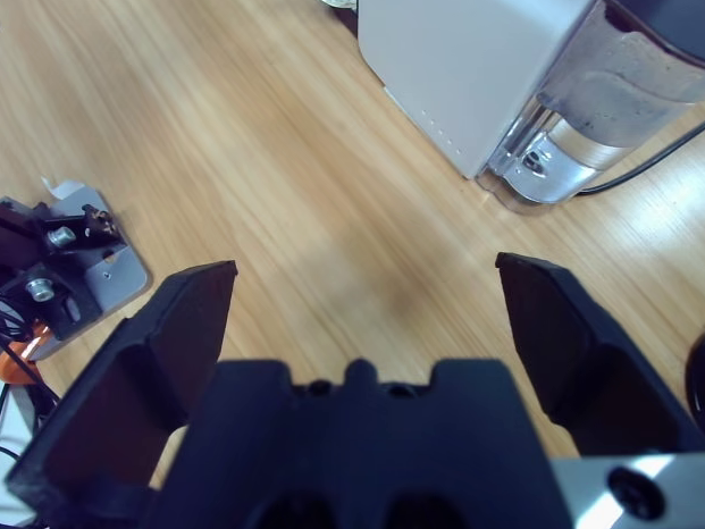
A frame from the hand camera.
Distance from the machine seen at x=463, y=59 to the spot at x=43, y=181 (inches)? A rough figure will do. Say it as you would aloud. Fourteen inches.
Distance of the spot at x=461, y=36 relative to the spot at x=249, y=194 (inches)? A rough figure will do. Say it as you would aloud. Eight inches.
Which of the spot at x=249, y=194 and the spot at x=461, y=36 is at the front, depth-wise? The spot at x=461, y=36.
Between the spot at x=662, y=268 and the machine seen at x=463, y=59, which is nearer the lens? The machine seen at x=463, y=59.
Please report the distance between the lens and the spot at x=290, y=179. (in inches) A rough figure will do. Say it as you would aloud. Twelve inches.
